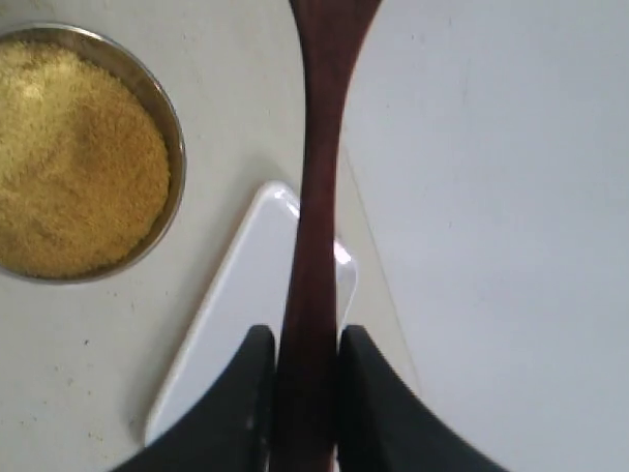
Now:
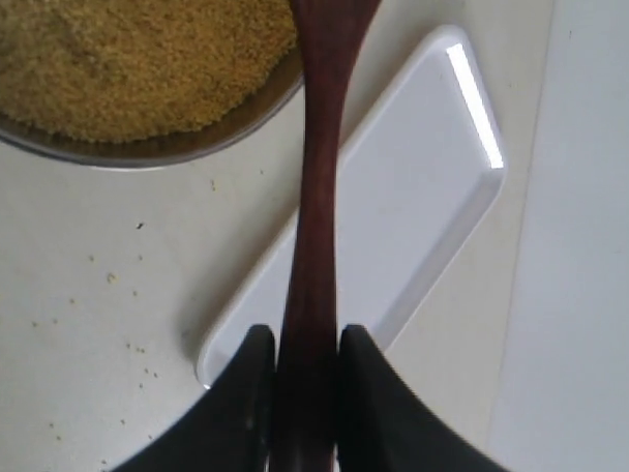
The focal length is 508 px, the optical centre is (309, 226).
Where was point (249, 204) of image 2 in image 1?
[161, 317]
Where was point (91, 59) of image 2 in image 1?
[53, 237]
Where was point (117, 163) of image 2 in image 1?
[72, 283]
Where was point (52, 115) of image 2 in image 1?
[35, 266]
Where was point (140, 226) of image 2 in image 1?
[86, 342]
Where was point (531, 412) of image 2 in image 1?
out of view
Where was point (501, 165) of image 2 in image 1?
[350, 261]
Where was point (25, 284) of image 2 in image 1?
[15, 391]
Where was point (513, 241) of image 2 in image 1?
[390, 320]
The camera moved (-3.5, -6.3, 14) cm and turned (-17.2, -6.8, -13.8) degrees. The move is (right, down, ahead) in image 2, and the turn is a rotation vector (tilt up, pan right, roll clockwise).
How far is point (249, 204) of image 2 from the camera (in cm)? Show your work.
Same point in image 1: (161, 317)
Lens distortion: small
Corrected for the turn = (161, 317) rotated by (17.2, 6.8, 13.8) degrees = (226, 134)
Shift in y = 134 - 204 = -70 px
Pixels from centre = 134 - 226 = -92 px
Depth = (focal length * move down - pixels from centre * move ahead) / shift = (508 * (-6.3) - (-92) * 14) / (-70) = (-3200.4 - (-1288)) / (-70) = -1912.4 / (-70) = 27.3 cm
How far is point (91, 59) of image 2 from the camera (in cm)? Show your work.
Same point in image 1: (53, 237)
Lens distortion: small
Corrected for the turn = (53, 237) rotated by (17.2, 6.8, 13.8) degrees = (136, 30)
Shift in x = 136 - 91 = 45 px
Pixels from centre = 136 - 309 = -173 px
Depth = (focal length * move right - pixels from centre * move ahead) / shift = (508 * (-3.5) - (-173) * 14) / 45 = (-1778 - (-2422)) / 45 = 644 / 45 = 14.3 cm
